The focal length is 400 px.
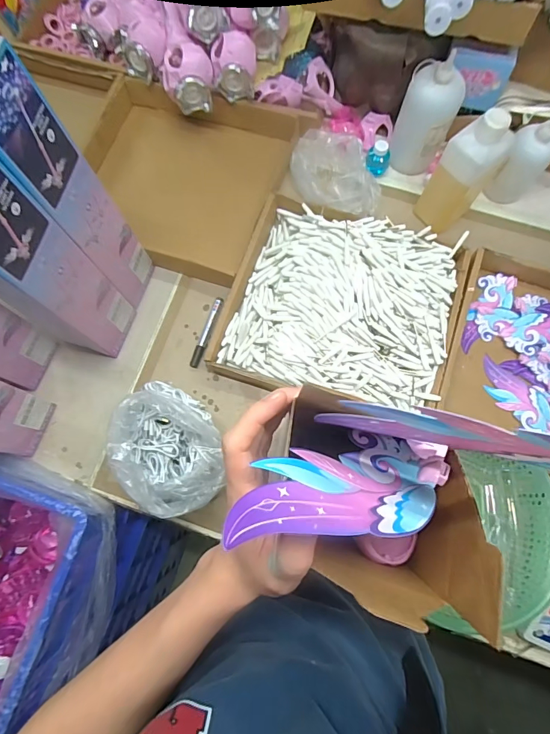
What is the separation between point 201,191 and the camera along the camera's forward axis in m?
0.84

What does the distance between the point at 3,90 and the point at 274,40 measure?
0.63m

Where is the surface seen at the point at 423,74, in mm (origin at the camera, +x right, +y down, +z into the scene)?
(243, -480, 663)

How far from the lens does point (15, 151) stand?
0.41 metres

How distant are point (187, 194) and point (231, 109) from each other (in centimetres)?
18.8

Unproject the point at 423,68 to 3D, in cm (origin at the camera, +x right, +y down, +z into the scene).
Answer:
(24.5, -49.0, 66.4)

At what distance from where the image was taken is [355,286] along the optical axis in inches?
26.53

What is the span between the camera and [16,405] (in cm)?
60.7

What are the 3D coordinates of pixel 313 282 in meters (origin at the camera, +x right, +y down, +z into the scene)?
(0.066, -0.146, 0.692)

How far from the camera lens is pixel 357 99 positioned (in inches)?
31.90

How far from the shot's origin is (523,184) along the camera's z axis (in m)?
0.77

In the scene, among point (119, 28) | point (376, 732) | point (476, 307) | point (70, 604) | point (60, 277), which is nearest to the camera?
point (376, 732)

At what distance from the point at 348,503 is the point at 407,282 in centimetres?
54.0

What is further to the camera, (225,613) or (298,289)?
(298,289)

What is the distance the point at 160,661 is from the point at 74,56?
3.651ft

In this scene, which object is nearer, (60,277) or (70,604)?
(60,277)

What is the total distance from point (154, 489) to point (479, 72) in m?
0.87

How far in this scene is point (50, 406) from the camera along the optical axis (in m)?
0.69

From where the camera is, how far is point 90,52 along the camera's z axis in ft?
2.98

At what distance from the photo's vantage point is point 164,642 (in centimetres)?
28.1

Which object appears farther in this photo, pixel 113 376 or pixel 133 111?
pixel 133 111

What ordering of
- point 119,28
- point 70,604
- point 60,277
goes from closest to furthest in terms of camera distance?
point 60,277
point 70,604
point 119,28

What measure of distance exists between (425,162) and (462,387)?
17.23 inches
